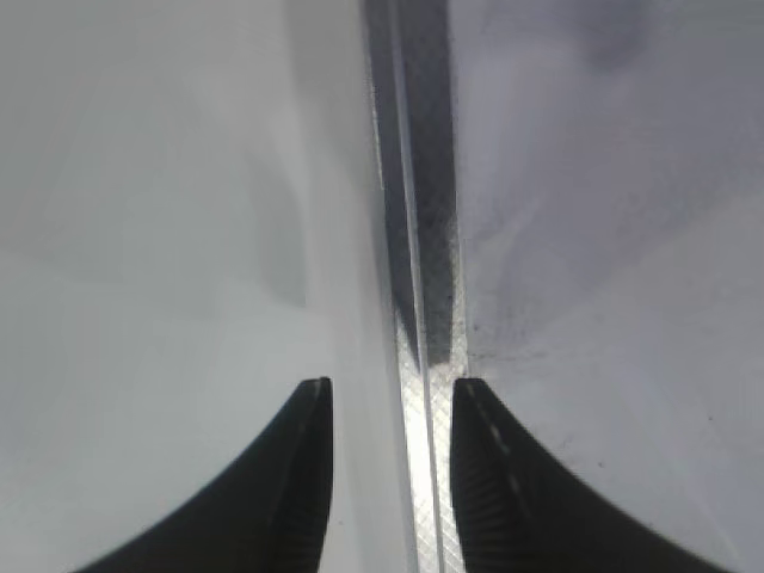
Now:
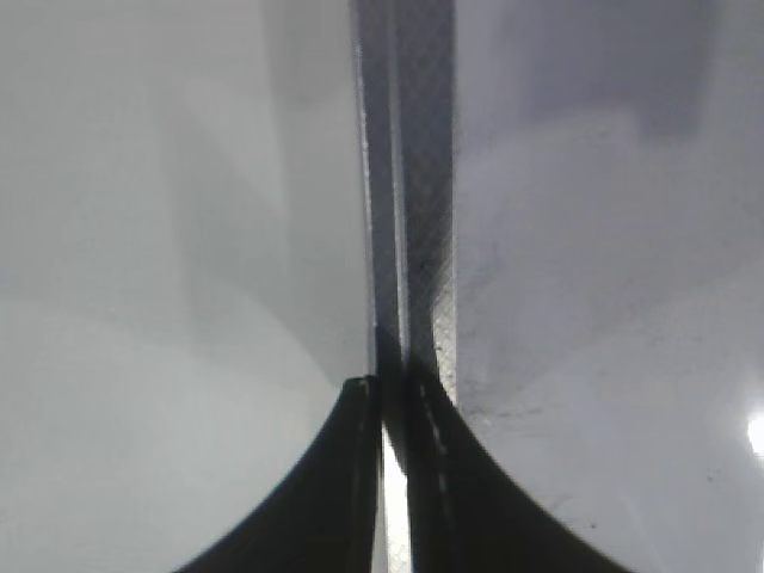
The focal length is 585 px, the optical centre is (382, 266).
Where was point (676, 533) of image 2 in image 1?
[701, 456]
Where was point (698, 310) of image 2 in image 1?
[708, 232]
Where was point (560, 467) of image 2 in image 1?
[583, 391]
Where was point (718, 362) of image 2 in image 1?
[730, 282]
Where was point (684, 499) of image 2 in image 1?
[706, 421]
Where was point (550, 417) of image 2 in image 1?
[572, 341]
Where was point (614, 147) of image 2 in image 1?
[618, 77]
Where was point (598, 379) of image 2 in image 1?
[615, 302]
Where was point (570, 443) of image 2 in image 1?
[591, 367]
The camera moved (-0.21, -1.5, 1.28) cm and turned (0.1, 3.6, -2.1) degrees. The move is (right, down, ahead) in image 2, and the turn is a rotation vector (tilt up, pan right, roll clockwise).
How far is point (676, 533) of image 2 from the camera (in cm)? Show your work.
In image 1: (701, 456)
Lens distortion: small
With the camera's turn undone = (701, 456) rotated by (-0.1, -3.6, 2.1) degrees = (648, 462)
Shift in y = 462 - 533 = -71 px
Pixels from centre = 462 - 266 = 196 px
Depth = (focal length * move down - pixels from centre * move ahead) / shift = (585 * (-1.5) - 196 * 1.28) / (-71) = (-877.5 - 250.88) / (-71) = -1128.38 / (-71) = 15.9 cm
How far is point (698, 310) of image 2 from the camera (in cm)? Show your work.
In image 1: (708, 232)
Lens distortion: small
With the camera's turn undone = (708, 232) rotated by (-0.1, -3.6, 2.1) degrees = (662, 245)
Shift in y = 245 - 310 = -65 px
Pixels from centre = 245 - 266 = -21 px
Depth = (focal length * move down - pixels from centre * move ahead) / shift = (585 * (-1.5) - (-21) * 1.28) / (-65) = (-877.5 - (-26.88)) / (-65) = -850.62 / (-65) = 13.1 cm
